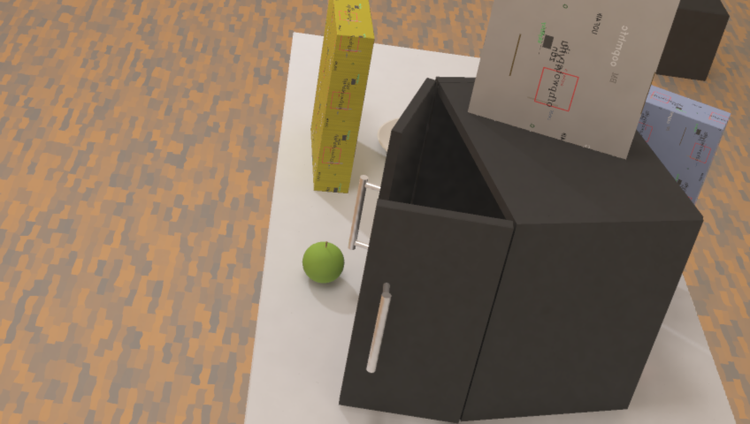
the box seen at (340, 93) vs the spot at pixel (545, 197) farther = The box seen at (340, 93).
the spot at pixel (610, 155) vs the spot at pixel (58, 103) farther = The spot at pixel (58, 103).
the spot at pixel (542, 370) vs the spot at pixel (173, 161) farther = The spot at pixel (173, 161).
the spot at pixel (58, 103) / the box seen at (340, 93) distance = 2.1 m.
